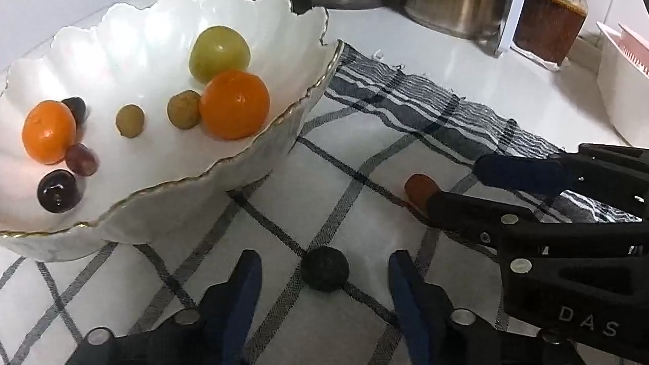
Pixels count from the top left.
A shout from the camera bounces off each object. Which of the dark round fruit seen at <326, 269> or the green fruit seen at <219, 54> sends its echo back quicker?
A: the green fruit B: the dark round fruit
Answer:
B
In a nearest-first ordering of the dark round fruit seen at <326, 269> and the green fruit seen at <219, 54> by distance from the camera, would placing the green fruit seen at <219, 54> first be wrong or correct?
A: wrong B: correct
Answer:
A
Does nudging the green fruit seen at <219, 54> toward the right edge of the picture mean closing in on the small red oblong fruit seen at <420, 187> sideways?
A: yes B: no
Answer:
A
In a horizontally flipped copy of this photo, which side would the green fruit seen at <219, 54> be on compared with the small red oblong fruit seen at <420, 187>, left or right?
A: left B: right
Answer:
B
